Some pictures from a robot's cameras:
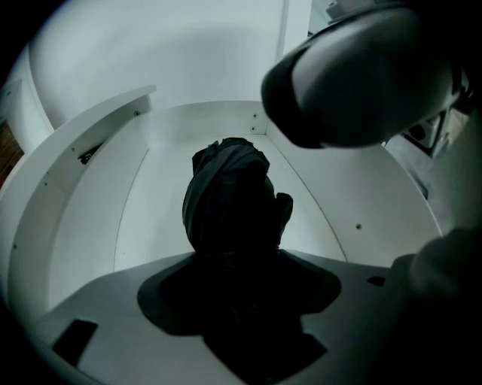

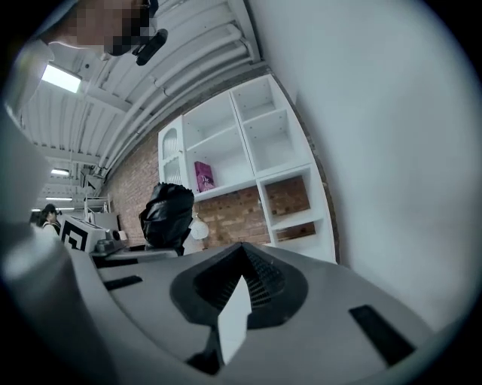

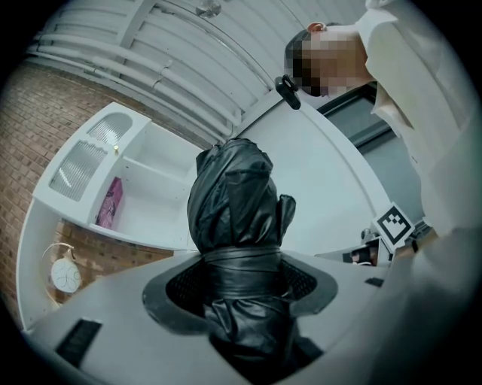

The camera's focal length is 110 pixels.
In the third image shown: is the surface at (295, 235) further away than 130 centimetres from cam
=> No
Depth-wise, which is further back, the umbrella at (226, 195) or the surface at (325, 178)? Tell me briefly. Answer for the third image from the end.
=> The surface at (325, 178), by depth.
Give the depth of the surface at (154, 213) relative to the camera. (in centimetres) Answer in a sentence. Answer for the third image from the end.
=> Its depth is about 13.6 centimetres.
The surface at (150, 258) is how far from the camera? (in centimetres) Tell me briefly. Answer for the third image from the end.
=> 10.2 centimetres, roughly.
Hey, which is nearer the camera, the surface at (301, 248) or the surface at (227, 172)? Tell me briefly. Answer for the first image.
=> The surface at (227, 172), it seems.
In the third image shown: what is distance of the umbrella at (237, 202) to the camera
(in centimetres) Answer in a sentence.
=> It's about 7.7 centimetres away.
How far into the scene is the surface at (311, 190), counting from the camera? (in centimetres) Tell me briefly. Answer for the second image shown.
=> 58.4 centimetres from the camera.
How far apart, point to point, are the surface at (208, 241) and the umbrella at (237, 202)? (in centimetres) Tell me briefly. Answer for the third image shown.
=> roughly 3.9 centimetres
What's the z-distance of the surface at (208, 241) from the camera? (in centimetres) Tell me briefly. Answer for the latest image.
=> Close to 8.4 centimetres.
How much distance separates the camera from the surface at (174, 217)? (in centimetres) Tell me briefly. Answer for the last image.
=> Somewhere near 68.9 centimetres.
